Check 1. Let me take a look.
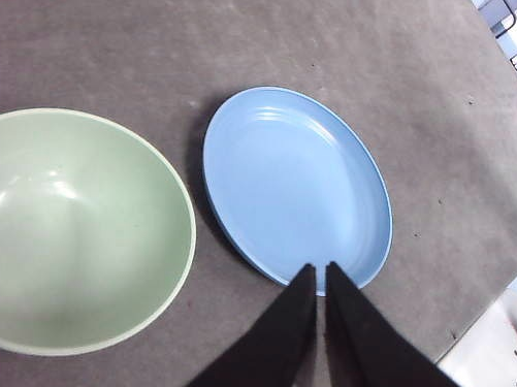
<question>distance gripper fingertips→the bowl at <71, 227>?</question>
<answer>234 millimeters</answer>
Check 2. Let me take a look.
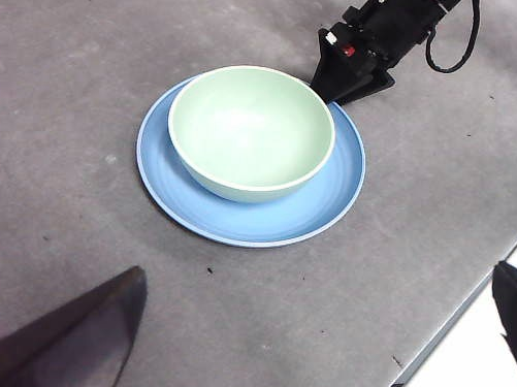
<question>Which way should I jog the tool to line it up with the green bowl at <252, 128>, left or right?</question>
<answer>Left</answer>
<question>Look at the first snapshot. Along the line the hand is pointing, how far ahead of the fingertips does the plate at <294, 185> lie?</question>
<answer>287 millimeters</answer>
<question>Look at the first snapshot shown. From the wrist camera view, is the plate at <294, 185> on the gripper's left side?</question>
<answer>Yes</answer>
